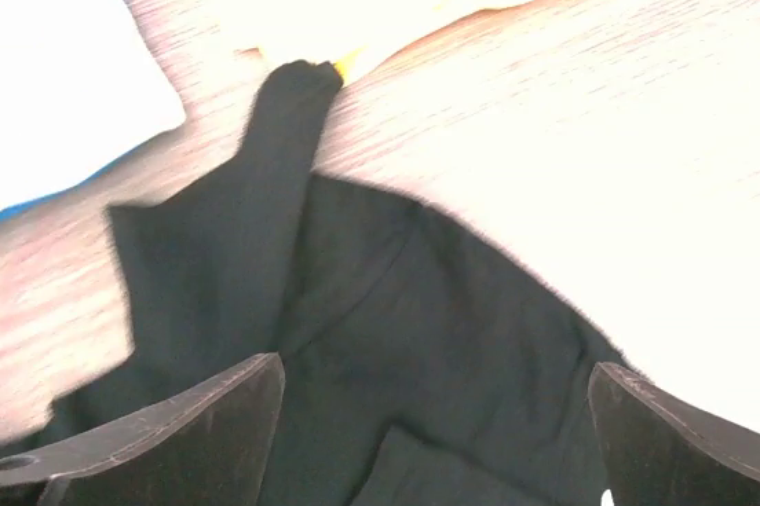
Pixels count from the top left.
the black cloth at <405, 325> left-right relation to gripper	Left
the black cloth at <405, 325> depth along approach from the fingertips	0.098 m
